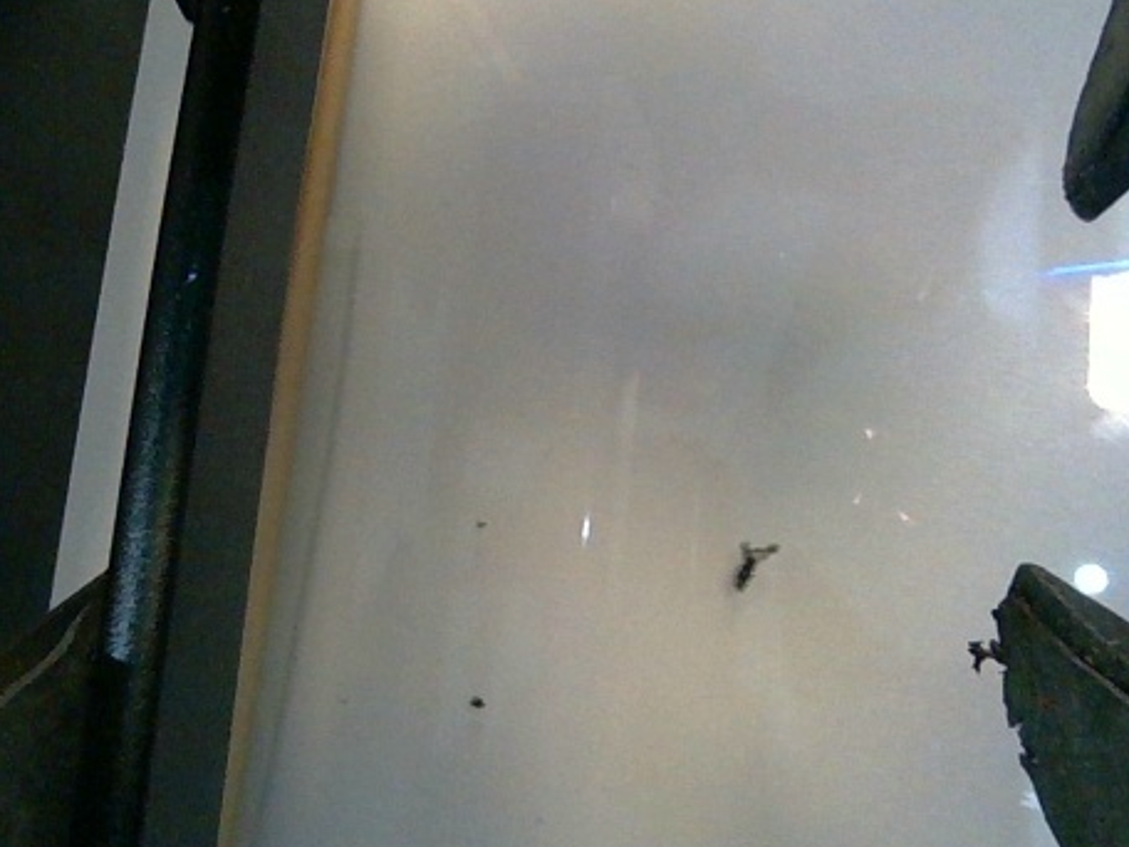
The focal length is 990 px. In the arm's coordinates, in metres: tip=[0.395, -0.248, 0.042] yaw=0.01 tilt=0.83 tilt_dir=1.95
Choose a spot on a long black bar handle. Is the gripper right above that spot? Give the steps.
Long black bar handle: pixel (201, 271)
Spot straight below the gripper: (741, 612)
Error right in the picture ≈ -0.025 m
Error up in the picture ≈ 0.026 m
Picture right, in the arm's axes = (cos(yaw), sin(yaw)) = (cos(0.01), sin(0.01)) = (1.000, 0.010)
Picture up, in the arm's axes = (-sin(yaw), cos(yaw)) = (-0.010, 1.000)
Move = error right × picture right + error up × picture up = -0.025 × (1.000, 0.010) + 0.026 × (-0.010, 1.000) = (-0.025, 0.026) m
Goal = tip + move = (0.395, -0.248) + (-0.025, 0.026) = (0.370, -0.222) m
Length of the move = √((-0.025)² + 0.026²) = 0.036 m
Lined up (within 0.02 m)? 0.036 ≥ 0.02, so no
